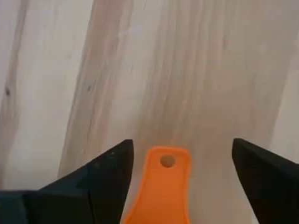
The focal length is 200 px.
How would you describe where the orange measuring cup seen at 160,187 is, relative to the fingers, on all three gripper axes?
Left: 1.2 cm, then down: 3.4 cm, then forward: 1.1 cm
